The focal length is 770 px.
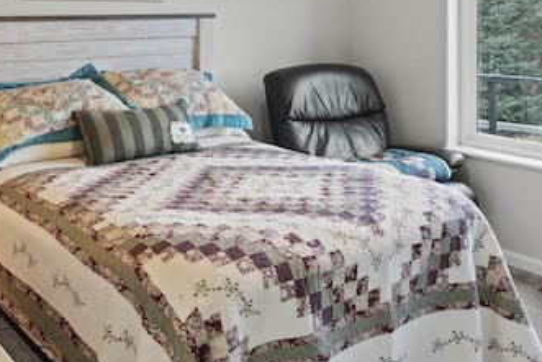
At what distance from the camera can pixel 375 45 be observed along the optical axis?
4735 millimetres

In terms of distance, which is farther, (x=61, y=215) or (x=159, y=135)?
(x=159, y=135)

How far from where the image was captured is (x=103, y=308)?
2.19 metres

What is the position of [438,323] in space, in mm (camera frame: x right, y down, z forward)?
(540, 460, 2522)

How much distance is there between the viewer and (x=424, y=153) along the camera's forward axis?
13.8 ft

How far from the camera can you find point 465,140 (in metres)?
4.44

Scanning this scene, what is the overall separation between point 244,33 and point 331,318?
101 inches

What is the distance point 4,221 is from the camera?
282cm

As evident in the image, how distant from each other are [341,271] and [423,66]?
8.30 feet

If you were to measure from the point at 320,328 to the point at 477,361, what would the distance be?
70 centimetres

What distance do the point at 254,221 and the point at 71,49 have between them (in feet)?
6.01

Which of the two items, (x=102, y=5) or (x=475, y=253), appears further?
(x=102, y=5)

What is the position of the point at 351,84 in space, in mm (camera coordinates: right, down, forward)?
(467, -564, 4451)

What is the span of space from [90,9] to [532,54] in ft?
7.55

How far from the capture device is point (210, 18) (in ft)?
13.8

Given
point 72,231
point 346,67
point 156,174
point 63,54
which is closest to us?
point 72,231

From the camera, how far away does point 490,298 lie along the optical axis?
2.64 metres

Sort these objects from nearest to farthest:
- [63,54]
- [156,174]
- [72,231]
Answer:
[72,231]
[156,174]
[63,54]

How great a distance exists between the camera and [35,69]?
3.62 meters

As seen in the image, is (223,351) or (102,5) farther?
(102,5)

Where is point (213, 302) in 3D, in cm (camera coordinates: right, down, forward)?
(-14, 30, 192)

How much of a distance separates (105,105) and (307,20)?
174 cm

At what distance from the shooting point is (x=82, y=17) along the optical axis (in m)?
3.72
